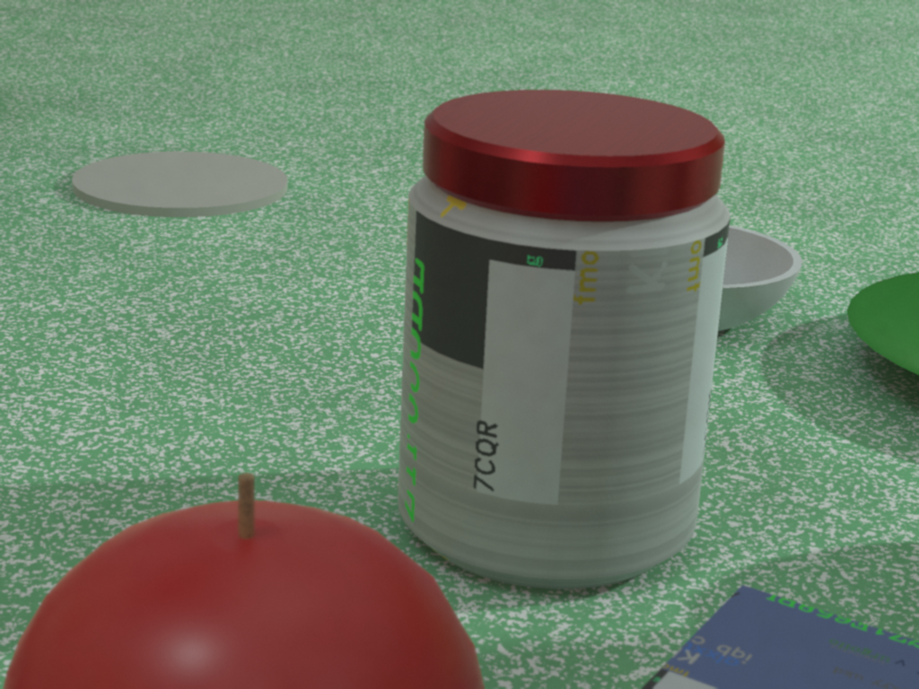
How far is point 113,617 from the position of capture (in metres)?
0.239

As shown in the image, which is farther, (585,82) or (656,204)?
(585,82)

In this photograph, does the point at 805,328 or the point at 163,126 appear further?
the point at 163,126

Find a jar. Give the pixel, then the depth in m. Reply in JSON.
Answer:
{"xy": [560, 334], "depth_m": 0.359}

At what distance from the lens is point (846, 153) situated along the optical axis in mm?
816

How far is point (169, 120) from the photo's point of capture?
32.13 inches

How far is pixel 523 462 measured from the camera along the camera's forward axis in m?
0.371

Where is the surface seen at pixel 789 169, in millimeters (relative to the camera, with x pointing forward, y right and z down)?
(781, 160, -85)

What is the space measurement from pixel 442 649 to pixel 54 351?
0.984 feet

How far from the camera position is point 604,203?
35.2 centimetres

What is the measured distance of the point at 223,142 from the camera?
2.560 ft

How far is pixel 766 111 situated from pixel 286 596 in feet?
2.326

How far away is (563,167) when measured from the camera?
1.144ft

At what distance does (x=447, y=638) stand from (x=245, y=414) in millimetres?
235

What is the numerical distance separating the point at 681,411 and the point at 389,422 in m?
0.122

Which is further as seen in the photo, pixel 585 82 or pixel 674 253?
pixel 585 82

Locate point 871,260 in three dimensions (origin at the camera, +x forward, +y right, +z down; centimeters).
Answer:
(64.9, 16.6, -3.4)

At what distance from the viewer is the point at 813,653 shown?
11.92 inches
